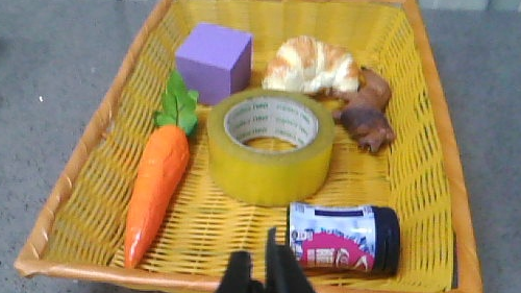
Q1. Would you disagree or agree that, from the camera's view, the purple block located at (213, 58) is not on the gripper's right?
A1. agree

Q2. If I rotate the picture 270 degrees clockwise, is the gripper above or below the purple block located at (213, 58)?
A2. above

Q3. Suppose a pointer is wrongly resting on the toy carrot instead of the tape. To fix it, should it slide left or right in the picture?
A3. right

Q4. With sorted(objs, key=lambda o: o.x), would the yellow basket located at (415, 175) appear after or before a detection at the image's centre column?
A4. after

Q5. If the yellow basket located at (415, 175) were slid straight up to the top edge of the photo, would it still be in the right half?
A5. yes

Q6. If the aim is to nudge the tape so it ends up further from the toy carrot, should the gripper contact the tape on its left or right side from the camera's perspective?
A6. left

